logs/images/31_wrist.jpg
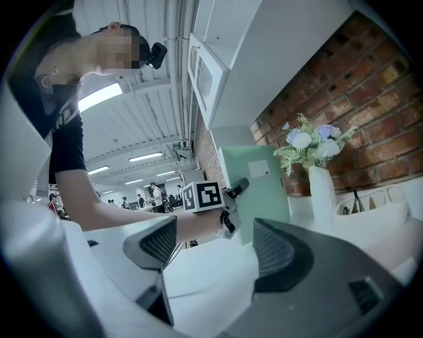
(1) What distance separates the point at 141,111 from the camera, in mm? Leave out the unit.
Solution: 1739
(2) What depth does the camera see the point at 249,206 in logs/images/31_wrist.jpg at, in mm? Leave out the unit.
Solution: 296
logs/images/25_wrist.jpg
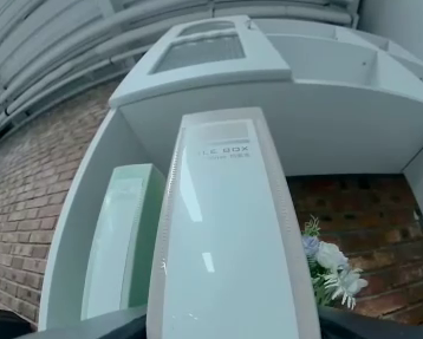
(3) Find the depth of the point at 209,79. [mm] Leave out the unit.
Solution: 269
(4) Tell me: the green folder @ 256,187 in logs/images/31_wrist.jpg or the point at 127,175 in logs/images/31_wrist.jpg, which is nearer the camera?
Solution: green folder @ 256,187 in logs/images/31_wrist.jpg
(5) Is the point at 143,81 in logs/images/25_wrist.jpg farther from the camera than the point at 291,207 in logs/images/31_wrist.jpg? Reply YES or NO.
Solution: NO.
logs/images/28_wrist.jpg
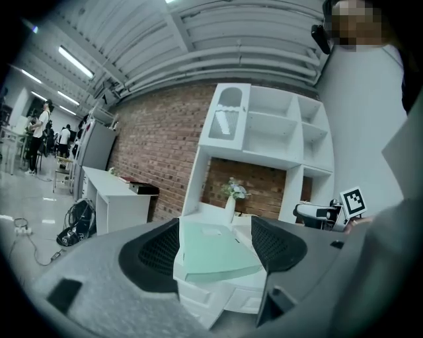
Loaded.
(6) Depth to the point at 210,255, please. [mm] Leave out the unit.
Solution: 263
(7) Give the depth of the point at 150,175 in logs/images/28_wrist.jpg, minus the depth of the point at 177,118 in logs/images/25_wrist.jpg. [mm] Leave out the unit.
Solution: 800
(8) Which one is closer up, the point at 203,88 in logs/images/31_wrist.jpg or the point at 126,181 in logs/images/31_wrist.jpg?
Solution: point at 203,88 in logs/images/31_wrist.jpg
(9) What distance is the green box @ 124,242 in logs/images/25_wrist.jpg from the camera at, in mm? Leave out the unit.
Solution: 100
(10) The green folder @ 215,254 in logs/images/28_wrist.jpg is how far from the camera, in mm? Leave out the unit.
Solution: 269
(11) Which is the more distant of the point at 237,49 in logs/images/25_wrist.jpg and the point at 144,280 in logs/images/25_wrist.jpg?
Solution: point at 237,49 in logs/images/25_wrist.jpg
